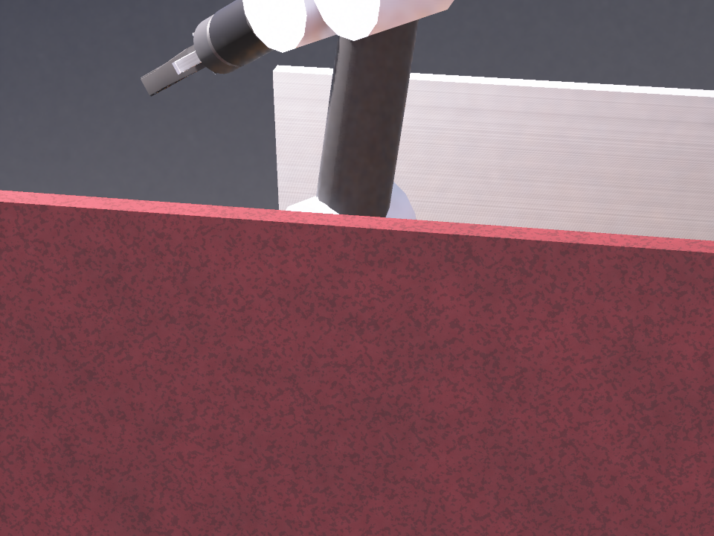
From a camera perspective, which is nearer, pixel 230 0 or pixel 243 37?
pixel 243 37

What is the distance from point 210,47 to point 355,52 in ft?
0.778

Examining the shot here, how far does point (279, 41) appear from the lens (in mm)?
2596

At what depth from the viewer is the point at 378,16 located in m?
2.464

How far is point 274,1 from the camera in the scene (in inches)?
101.64

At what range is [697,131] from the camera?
2.851 metres

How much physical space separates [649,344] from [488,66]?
144.64 inches

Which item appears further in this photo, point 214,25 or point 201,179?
point 201,179

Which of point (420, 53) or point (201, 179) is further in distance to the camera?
point (420, 53)

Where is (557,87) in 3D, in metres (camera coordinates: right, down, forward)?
(0.218, -0.196, 2.871)

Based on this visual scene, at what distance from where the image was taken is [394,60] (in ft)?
8.313

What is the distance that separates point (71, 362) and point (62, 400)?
0.034 meters

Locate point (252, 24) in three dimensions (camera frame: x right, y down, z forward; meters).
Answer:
(-0.103, -0.240, 2.620)

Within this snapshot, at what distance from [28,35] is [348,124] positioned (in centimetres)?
323.8

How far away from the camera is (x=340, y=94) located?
2.566 meters

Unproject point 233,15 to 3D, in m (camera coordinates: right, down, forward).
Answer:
(-0.125, -0.255, 2.676)

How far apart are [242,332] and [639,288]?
0.946ft

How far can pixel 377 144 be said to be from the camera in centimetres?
258.4

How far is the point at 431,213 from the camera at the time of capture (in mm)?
2968

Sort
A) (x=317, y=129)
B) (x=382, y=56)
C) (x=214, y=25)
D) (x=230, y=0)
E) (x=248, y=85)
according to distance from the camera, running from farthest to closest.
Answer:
(x=230, y=0) → (x=248, y=85) → (x=317, y=129) → (x=214, y=25) → (x=382, y=56)

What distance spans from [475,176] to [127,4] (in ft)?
10.033

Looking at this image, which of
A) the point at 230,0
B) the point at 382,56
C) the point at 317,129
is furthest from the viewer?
the point at 230,0

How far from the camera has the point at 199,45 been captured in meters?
2.728
